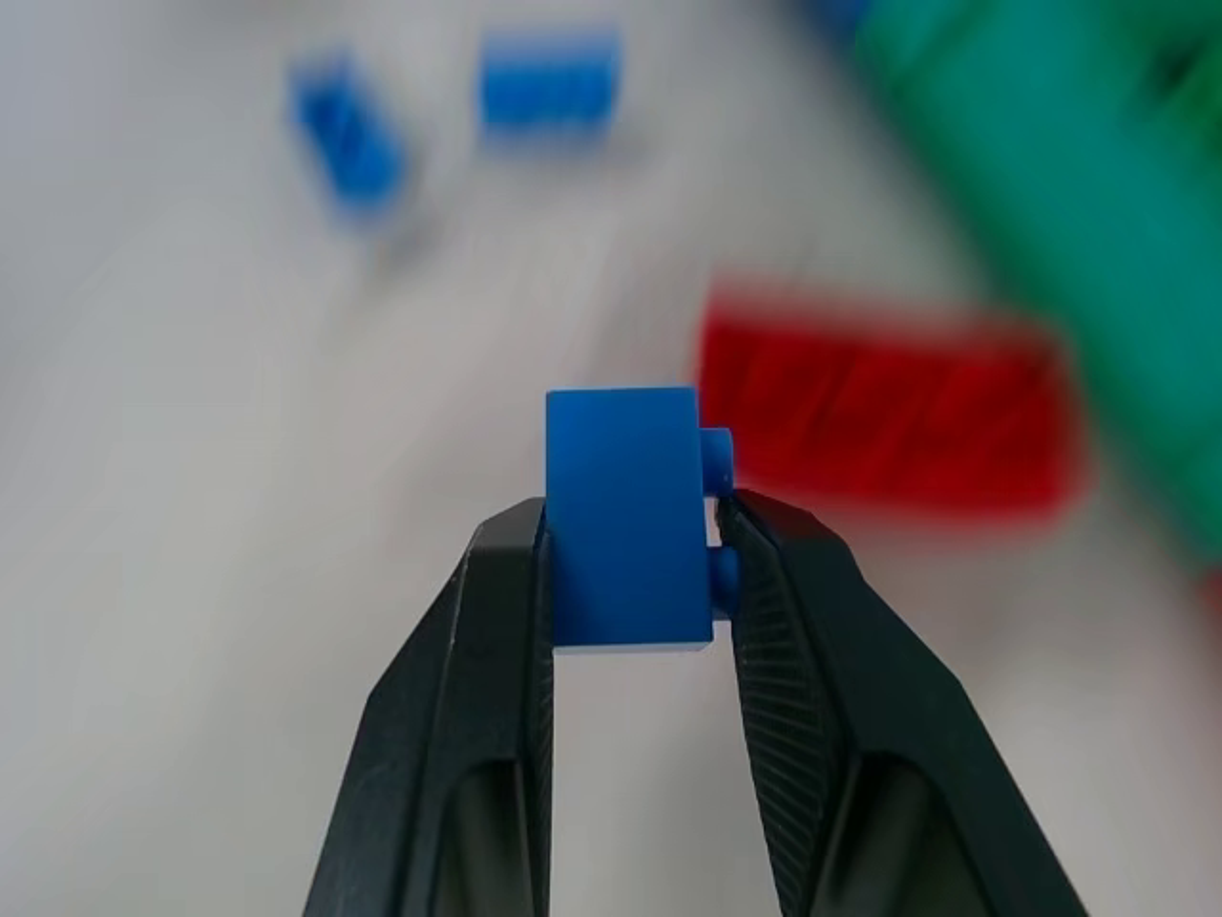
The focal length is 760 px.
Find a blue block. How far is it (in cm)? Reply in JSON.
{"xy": [623, 516], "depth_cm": 9.0}
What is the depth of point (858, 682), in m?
0.062
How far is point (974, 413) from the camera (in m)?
0.127
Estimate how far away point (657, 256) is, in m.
0.168
